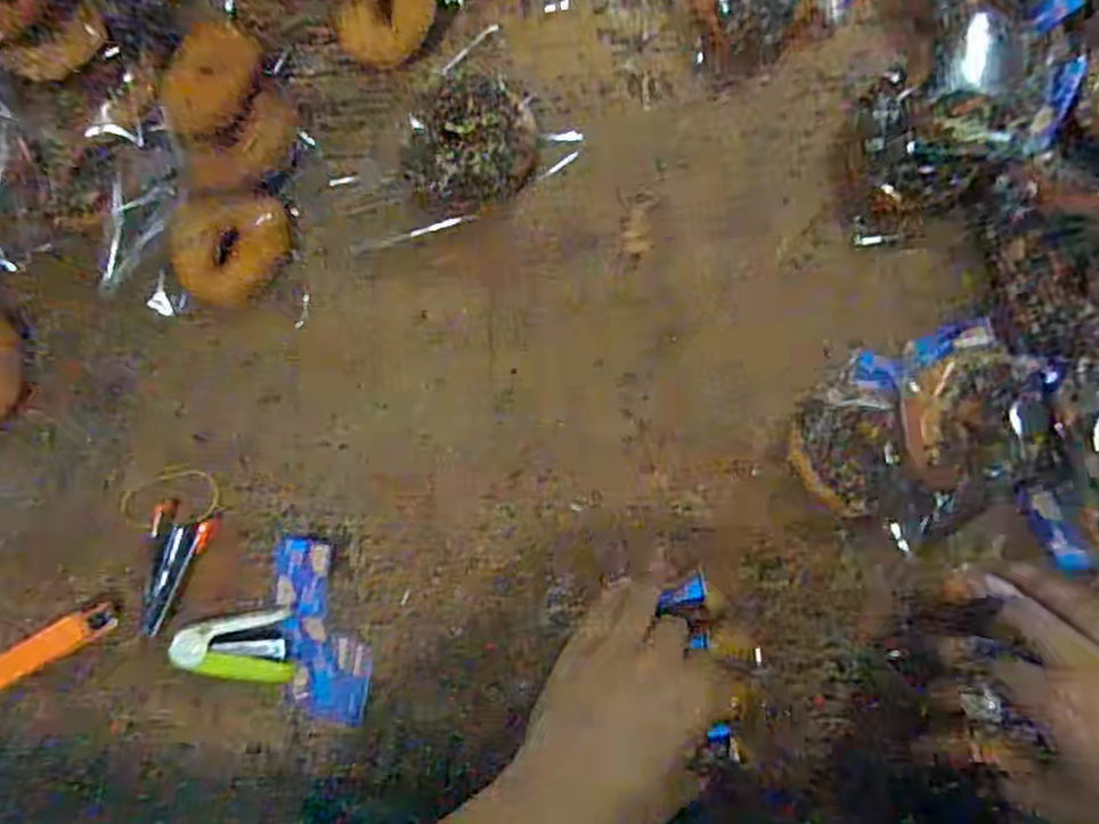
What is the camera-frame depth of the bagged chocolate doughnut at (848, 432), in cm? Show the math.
Edges: (857, 349), (857, 517)
True span across the view ~ 10.7 cm
Span in the image = 517 - 349 = 168 px
Focal length ~ 800 px
Depth = focal length * true span / span in the image = 800 * 10.7 / 168 = 51.0 cm
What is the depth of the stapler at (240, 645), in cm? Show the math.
Edges: (167, 654), (289, 644)
True span across the view ~ 8.7 cm
Span in the image = sqrt((289 - 167)**2 + (654 - 644)**2) = 122 px
Depth = focal length * true span / span in the image = 800 * 8.7 / 122 = 57.0 cm
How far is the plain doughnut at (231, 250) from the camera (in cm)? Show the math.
Edges: (168, 250), (292, 250)
True span across the view ~ 8.8 cm
Span in the image = 292 - 168 = 124 px
Depth = focal length * true span / span in the image = 800 * 8.8 / 124 = 56.8 cm
